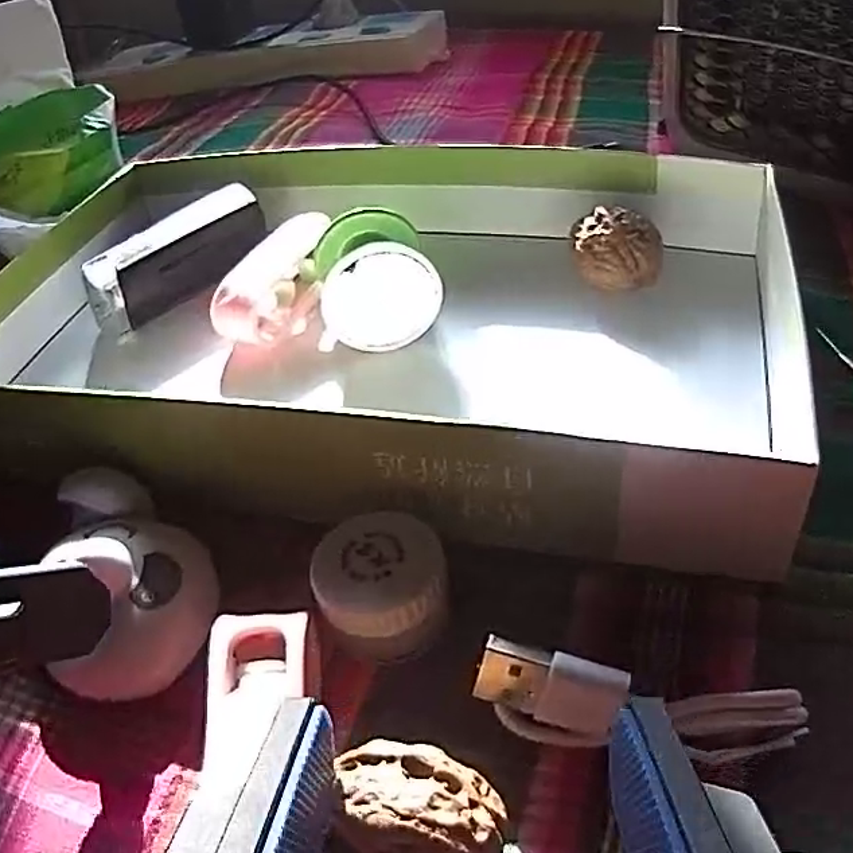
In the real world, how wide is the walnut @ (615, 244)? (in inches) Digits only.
1.1
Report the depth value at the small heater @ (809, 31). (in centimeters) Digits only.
24.5
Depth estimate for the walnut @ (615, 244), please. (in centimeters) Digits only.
23.6
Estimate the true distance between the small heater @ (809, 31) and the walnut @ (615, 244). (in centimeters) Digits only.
12.4
